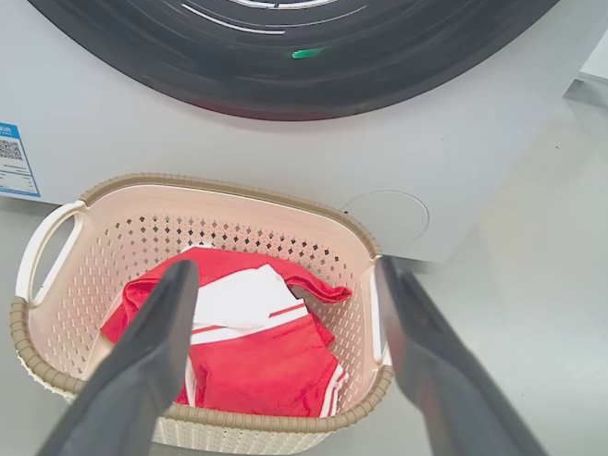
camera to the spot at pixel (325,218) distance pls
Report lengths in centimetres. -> Its depth is about 40.4 centimeters.
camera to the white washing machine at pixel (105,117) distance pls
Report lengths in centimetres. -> Its depth is about 38.7 centimeters.
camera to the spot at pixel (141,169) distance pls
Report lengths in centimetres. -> Its depth is about 43.3 centimeters.
